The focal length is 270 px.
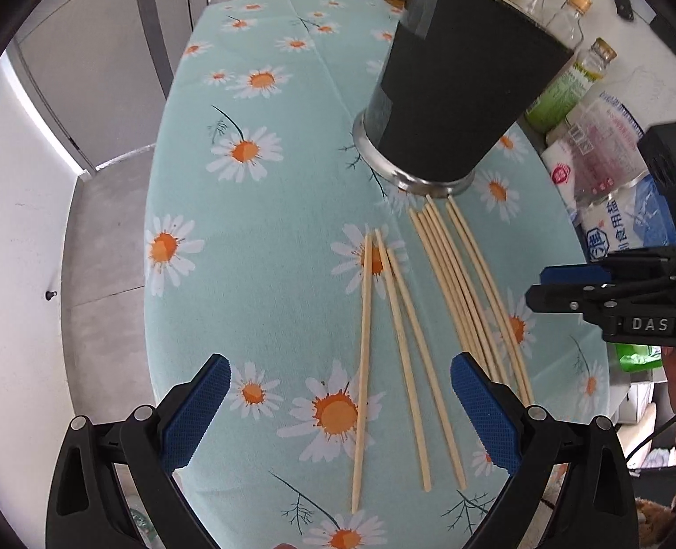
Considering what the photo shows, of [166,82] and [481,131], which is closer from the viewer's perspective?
[481,131]

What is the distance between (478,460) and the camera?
15.4 centimetres

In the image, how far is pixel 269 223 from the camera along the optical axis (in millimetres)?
183

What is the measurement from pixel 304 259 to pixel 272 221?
3.6cm

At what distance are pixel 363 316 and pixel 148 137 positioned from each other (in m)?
1.57

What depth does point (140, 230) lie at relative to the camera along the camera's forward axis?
1.05m

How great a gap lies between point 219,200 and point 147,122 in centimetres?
138.6

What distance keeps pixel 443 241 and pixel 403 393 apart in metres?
0.12

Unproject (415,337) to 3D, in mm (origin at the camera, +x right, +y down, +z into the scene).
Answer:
(52, 42, 175)

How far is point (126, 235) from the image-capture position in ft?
3.38

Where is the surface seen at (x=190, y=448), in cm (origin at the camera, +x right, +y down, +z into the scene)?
(-4.9, 5.7, 6.7)

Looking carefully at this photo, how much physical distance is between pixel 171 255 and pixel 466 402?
0.19 m

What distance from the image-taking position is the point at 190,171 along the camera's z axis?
0.608ft

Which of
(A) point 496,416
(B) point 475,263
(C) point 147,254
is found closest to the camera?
(A) point 496,416

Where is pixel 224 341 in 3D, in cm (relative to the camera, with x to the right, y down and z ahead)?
(-7.1, 4.1, 15.7)

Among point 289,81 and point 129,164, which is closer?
point 289,81

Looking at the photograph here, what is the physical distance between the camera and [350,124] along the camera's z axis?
0.22 metres

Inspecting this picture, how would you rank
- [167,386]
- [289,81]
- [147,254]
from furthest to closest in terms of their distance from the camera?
[289,81], [147,254], [167,386]

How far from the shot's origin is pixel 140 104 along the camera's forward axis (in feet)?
2.78

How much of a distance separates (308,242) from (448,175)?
4.88 inches

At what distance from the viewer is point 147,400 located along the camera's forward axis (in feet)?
2.81

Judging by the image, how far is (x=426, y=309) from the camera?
0.598ft

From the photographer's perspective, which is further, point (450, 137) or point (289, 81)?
point (289, 81)
